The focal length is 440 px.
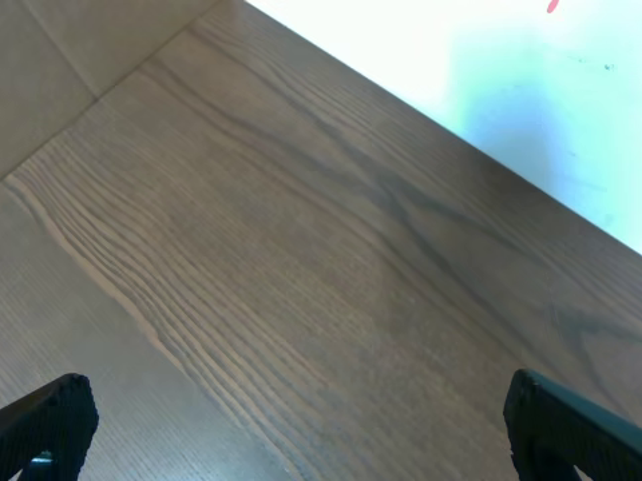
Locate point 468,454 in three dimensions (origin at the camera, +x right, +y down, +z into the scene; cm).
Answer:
(11.9, 17.4, 35.8)

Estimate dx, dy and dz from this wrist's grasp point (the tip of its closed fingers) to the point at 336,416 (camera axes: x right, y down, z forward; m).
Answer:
(0.020, 0.114, 0.272)

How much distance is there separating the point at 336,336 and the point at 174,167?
0.24 m

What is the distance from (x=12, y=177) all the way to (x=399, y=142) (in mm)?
419

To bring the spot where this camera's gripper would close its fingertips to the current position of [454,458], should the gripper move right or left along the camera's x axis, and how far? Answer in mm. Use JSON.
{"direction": "right", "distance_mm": 115}

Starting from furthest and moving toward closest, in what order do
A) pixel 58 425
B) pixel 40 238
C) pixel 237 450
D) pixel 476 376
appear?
pixel 40 238 > pixel 476 376 > pixel 237 450 > pixel 58 425

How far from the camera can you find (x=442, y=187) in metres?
0.45

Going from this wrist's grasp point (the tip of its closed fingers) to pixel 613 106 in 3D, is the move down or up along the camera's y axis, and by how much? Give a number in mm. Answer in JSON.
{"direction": "up", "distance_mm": 134}

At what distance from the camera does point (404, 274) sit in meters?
0.41

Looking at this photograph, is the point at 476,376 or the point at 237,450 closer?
the point at 237,450

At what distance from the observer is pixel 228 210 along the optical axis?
43.4cm

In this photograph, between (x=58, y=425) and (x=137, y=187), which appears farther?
(x=137, y=187)

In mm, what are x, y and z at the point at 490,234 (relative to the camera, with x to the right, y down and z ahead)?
(161, -6, 428)

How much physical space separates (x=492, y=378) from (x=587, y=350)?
0.287 ft

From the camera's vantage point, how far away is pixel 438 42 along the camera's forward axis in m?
0.40

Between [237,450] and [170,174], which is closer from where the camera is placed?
[237,450]

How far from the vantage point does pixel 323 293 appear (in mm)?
404

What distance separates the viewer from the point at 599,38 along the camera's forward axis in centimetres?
30.8

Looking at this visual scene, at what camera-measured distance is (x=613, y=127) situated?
34.9 cm

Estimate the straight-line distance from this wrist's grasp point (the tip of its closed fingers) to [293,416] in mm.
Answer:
295

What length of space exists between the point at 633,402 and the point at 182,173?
459 millimetres

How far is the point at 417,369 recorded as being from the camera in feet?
1.25

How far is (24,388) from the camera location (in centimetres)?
36.8

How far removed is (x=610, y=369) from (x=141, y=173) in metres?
0.48

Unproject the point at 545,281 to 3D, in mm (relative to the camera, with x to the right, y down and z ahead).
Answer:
(204, 37, 412)

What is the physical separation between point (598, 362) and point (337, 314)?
225 mm

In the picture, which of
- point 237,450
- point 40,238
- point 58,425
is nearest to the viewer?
point 58,425
